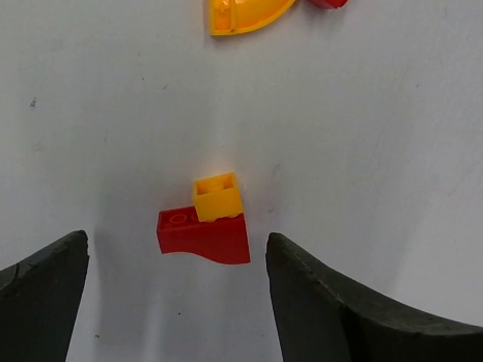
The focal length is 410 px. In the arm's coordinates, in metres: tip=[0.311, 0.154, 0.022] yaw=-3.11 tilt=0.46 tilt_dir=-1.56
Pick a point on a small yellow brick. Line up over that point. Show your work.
Small yellow brick: pixel (217, 196)
Where the gripper would land: (174, 241)
Gap right in the picture ≈ 0.015 m
Gap up in the picture ≈ 0.019 m
Picture right, in the arm's axes = (cos(yaw), sin(yaw)) = (cos(-3.11), sin(-3.11)) = (-1.000, -0.032)
Picture up, in the arm's axes = (-sin(yaw), cos(yaw)) = (0.032, -1.000)
Move = gap right × picture right + gap up × picture up = 0.015 × (-1.000, -0.032) + 0.019 × (0.032, -1.000) = (-0.014, -0.019) m
Target = tip + move = (0.311, 0.154) + (-0.014, -0.019) = (0.297, 0.135) m
Length of the move = √((-0.014)² + (-0.019)²) = 0.024 m
Already lined up (within 0.02 m)? 0.024 ≥ 0.02, so no
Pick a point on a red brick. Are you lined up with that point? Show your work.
Red brick: pixel (204, 235)
Where the gripper would land: (174, 241)
Gap right in the picture ≈ 0.011 m
Gap up in the picture ≈ 0.004 m
Picture right, in the arm's axes = (cos(yaw), sin(yaw)) = (cos(-3.11), sin(-3.11)) = (-1.000, -0.032)
Picture up, in the arm's axes = (-sin(yaw), cos(yaw)) = (0.032, -1.000)
Move = gap right × picture right + gap up × picture up = 0.011 × (-1.000, -0.032) + 0.004 × (0.032, -1.000) = (-0.011, -0.004) m
Target = tip + move = (0.311, 0.154) + (-0.011, -0.004) = (0.300, 0.150) m
Length of the move = √((-0.011)² + (-0.004)²) = 0.012 m
Lined up (within 0.02 m)? 0.012 < 0.02, so yes
